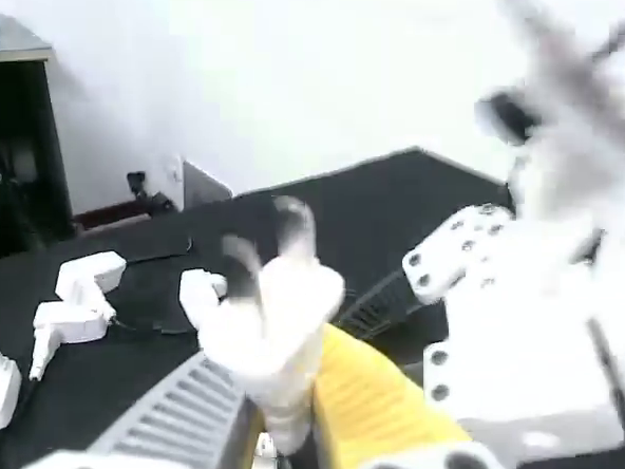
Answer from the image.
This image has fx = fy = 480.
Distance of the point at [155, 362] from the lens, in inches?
14.9 in
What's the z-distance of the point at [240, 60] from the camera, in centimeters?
107.0 cm
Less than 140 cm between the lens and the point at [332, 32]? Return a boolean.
true
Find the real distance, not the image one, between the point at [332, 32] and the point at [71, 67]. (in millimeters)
901 mm
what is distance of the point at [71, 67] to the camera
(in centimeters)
138.3 cm
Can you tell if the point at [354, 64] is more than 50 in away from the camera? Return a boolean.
false
